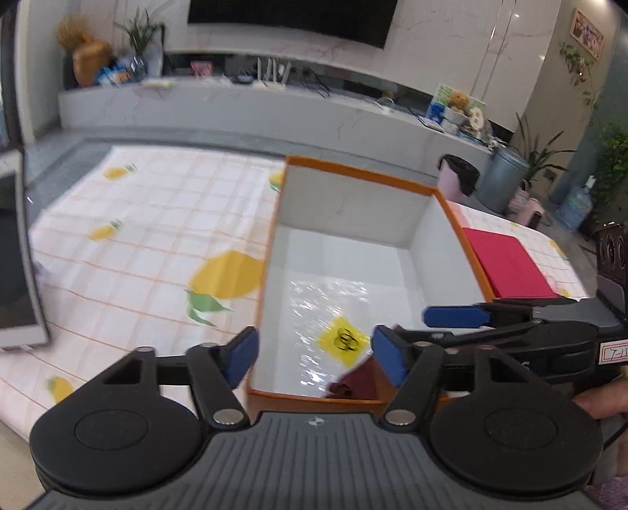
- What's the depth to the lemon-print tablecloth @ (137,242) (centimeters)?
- 34.3 centimeters
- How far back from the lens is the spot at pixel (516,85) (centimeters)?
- 142.7 centimeters
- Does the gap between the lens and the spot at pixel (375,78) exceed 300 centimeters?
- No
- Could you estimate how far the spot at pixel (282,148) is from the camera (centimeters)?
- 156.2 centimeters
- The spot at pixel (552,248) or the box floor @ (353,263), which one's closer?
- The box floor @ (353,263)
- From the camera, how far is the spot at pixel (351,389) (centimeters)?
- 25.8 centimeters
